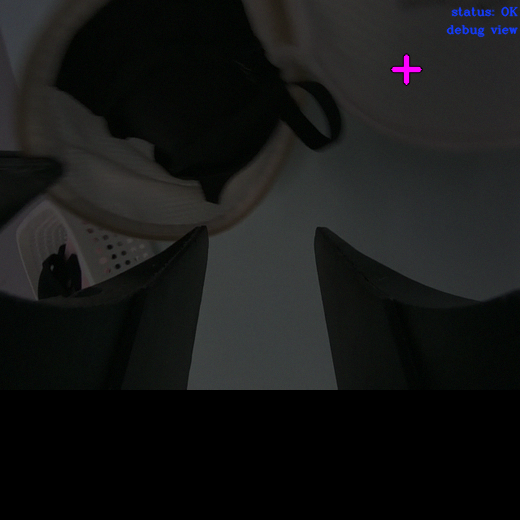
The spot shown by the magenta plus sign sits 10.3 centimetres from the gripper's fingertips.
